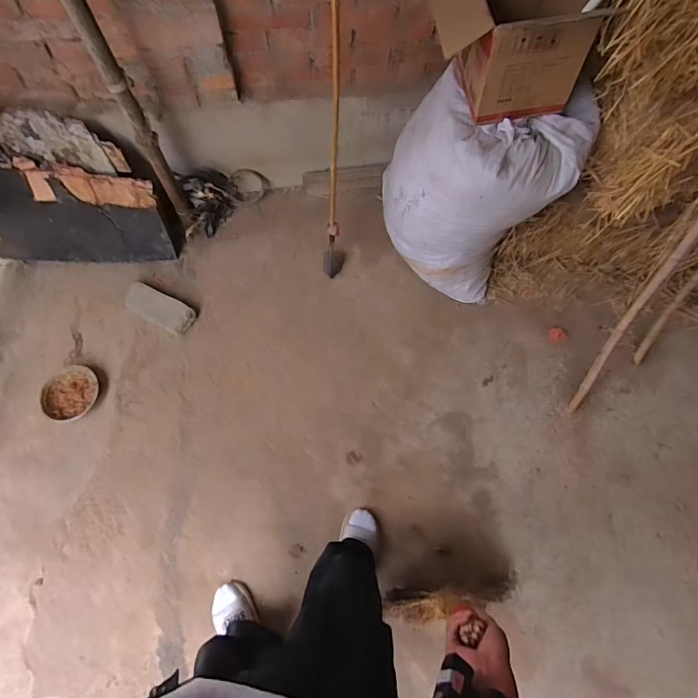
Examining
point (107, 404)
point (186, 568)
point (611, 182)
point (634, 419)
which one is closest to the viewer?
point (611, 182)

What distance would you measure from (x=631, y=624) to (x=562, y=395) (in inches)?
26.48

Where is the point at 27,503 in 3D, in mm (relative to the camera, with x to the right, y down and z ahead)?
(-1045, 501, 1398)

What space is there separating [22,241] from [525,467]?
6.306 ft

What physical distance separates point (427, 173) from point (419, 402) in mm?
726

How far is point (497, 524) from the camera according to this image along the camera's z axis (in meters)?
1.310

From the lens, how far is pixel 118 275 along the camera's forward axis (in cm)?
176.3

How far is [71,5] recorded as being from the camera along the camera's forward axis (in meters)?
0.976

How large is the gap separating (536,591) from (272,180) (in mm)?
1687

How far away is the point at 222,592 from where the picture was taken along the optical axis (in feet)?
3.994

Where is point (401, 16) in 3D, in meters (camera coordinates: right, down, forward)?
(0.151, -0.951, 1.232)

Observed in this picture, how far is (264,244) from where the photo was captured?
5.677 feet

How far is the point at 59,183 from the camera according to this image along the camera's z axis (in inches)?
60.68

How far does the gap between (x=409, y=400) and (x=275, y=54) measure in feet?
3.805

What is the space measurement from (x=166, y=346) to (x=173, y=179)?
2.150 feet

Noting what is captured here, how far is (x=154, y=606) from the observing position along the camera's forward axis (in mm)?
1251

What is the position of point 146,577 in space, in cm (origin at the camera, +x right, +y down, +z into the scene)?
(-60.2, 68.0, 128.0)

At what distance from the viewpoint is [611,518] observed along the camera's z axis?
1.331 metres

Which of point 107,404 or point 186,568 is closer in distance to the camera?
point 186,568

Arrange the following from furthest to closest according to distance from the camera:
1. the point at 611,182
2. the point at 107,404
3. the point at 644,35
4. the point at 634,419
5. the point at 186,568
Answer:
the point at 107,404
the point at 634,419
the point at 186,568
the point at 611,182
the point at 644,35

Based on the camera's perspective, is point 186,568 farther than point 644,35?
Yes

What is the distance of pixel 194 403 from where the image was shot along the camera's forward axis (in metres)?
1.619

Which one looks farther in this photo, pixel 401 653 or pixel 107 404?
pixel 107 404
